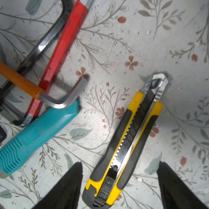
Measured along the approach axis, the fingertips are short of the yellow-black utility knife located at [127, 137] by 24 mm.
The alignment correction needed for the yellow-black utility knife located at [127, 137] in the gripper frame is 8 mm to the right and 8 mm up.
